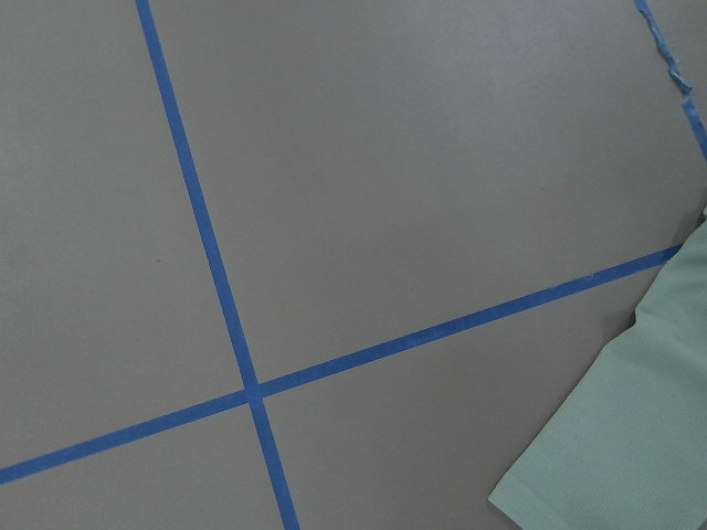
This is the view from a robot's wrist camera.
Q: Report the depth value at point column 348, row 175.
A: 39.6 centimetres.
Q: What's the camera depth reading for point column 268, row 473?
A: 35.5 centimetres.
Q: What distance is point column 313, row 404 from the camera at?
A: 36.5 centimetres.
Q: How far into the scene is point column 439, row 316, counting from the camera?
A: 38.0 centimetres.
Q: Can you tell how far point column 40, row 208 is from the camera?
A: 38.0 centimetres.
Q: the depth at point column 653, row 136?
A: 41.3 centimetres.
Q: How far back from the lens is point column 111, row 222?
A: 38.1 centimetres.
